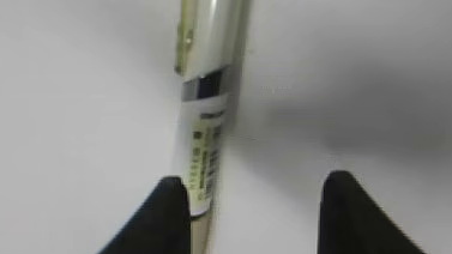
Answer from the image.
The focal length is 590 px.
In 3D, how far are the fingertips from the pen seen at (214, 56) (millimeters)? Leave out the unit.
36
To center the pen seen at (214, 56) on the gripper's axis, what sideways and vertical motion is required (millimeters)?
left by 9, then up by 26
